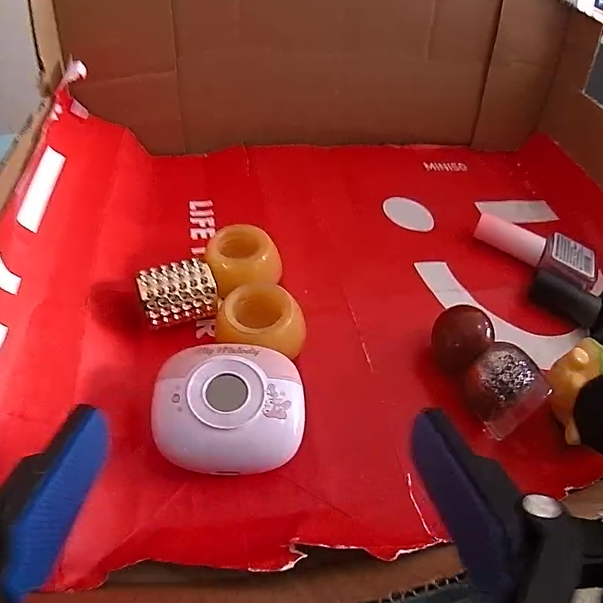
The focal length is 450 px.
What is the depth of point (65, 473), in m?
0.083
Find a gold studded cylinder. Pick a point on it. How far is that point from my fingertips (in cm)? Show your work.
Where the fingertips would meet: at (256, 409), depth ≈ 13.1 cm
Gold studded cylinder: at (177, 292), depth ≈ 17.4 cm
Ahead = object depth - fingertip depth = 17.4 - 13.1 = 4.3 cm
Right of the fingertips ≈ -3.1 cm
Down from the fingertips ≈ -3.5 cm
Straight-line distance = sqrt(ahead^2 + right^2 + down^2) = sqrt(4.3^2 + (-3.1)^2 + (-3.5)^2) = 6.4 cm
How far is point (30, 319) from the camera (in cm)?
15.7
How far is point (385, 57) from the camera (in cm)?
25.2
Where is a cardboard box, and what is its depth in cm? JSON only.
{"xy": [468, 59], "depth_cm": 25.3}
